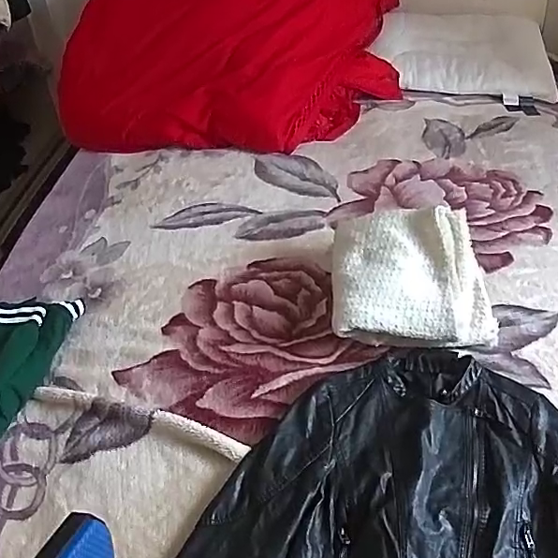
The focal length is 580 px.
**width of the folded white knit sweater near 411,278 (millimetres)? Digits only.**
239

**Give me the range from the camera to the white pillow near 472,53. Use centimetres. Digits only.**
142.7

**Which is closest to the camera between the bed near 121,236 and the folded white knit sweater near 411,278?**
folded white knit sweater

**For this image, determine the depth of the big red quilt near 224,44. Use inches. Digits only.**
46.2

